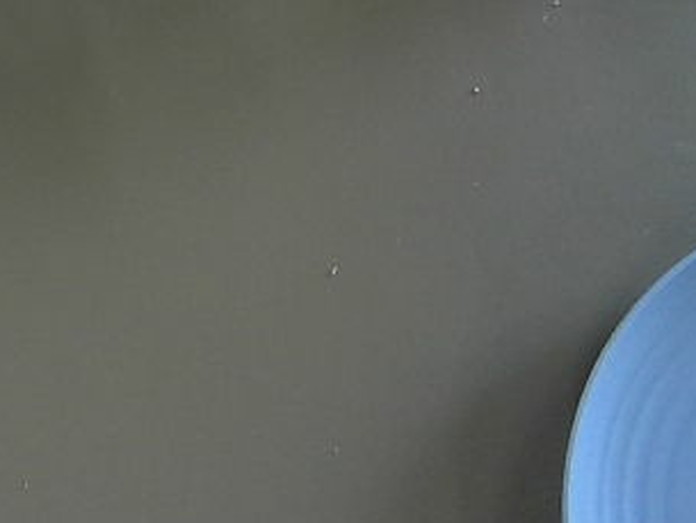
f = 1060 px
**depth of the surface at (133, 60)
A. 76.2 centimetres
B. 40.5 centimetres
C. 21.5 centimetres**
B. 40.5 centimetres

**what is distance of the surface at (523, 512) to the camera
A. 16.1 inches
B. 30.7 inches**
A. 16.1 inches

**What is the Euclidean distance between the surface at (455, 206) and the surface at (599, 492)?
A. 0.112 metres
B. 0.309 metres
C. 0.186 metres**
A. 0.112 metres

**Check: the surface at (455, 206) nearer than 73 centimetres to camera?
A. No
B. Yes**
B. Yes

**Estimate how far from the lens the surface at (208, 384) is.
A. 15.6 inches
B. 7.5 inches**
A. 15.6 inches

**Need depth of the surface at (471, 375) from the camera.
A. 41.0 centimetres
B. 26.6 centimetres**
A. 41.0 centimetres

